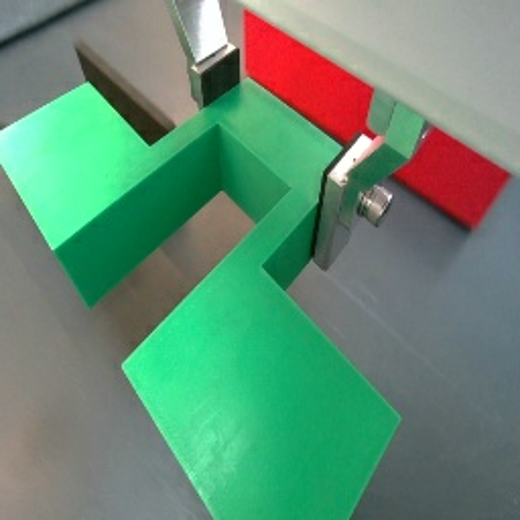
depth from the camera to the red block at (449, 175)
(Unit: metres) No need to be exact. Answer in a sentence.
From the lens, the red block at (449, 175) is about 0.23 m away.
